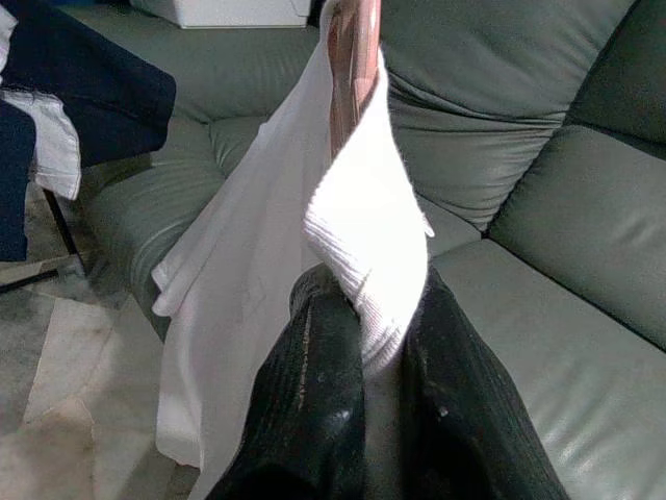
pixel (103,86) depth value: 17.2 in
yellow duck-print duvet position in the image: no yellow duck-print duvet in this image
depth reading for the shirt collar near (365,244): 2.7 in
pixel (396,391) distance from viewpoint: 2.6 in
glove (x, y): glove not found
